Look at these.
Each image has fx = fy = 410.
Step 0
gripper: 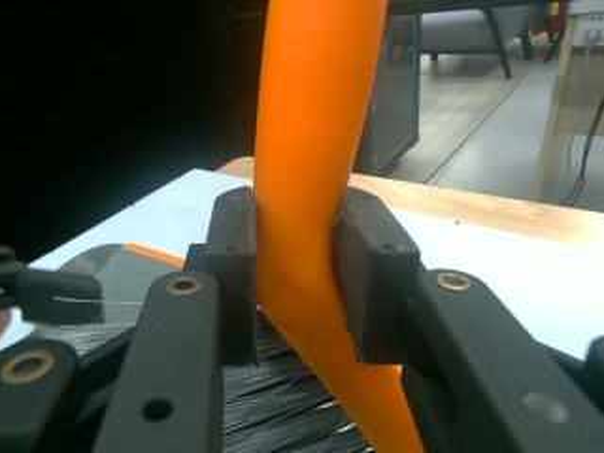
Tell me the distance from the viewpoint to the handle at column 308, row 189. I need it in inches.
3.6
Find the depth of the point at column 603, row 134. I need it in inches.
51.6
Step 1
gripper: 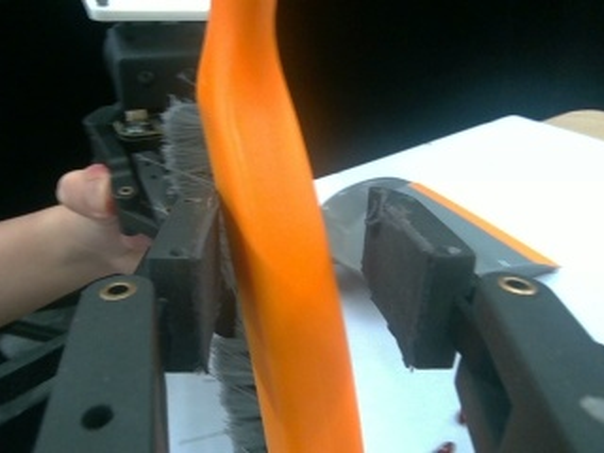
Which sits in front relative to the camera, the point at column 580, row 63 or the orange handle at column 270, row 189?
orange handle at column 270, row 189
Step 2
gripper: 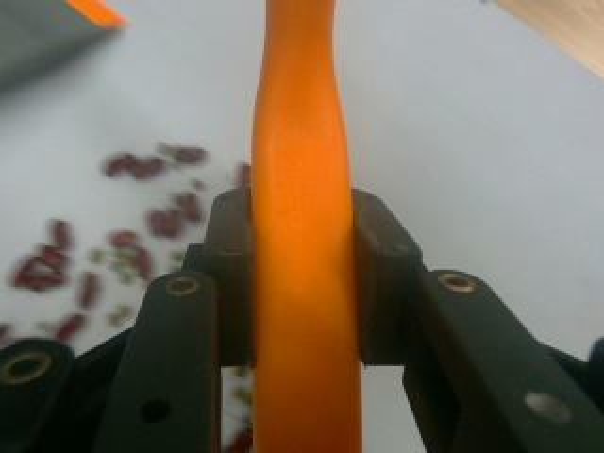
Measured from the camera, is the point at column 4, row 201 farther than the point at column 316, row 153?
Yes.
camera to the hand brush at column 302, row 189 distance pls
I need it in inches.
3.0
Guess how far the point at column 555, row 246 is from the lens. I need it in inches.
8.7
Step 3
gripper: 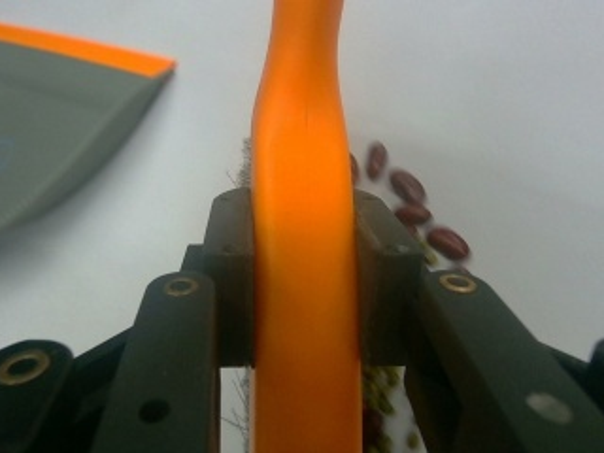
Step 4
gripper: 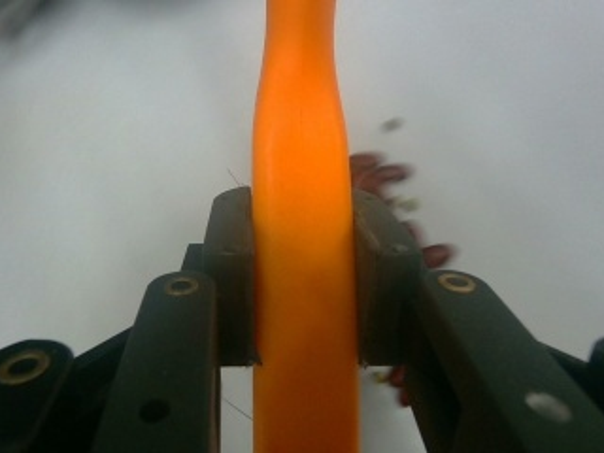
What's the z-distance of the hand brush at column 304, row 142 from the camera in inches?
3.2
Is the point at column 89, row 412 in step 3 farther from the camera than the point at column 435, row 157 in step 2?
No.
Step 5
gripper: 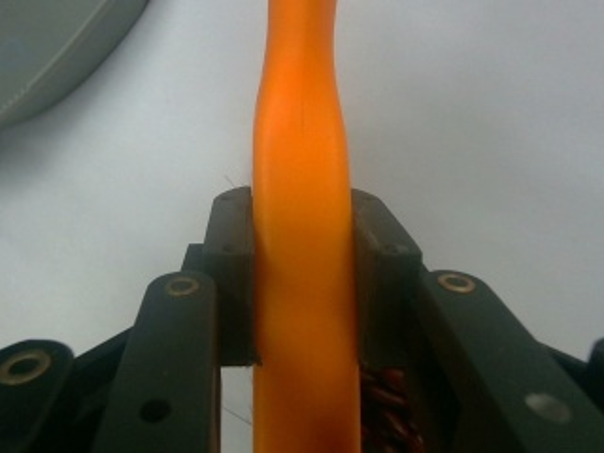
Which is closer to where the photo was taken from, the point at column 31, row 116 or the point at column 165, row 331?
point at column 165, row 331
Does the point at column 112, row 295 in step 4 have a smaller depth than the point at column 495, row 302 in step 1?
No.
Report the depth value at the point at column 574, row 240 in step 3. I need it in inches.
5.9
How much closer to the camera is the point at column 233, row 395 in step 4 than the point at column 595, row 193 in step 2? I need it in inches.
2.4
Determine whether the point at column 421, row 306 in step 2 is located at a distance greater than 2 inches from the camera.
Yes.
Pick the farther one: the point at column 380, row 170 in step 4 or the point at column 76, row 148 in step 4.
point at column 76, row 148 in step 4
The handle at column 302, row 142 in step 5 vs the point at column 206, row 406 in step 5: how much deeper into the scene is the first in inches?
1.2
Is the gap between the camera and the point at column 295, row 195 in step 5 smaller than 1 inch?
No.
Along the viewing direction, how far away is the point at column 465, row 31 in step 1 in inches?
42.1
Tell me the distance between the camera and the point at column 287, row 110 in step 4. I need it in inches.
3.1
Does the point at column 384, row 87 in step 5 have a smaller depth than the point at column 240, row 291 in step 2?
No.
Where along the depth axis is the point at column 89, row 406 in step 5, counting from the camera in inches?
2.3
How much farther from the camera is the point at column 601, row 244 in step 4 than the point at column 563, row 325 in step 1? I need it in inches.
4.1
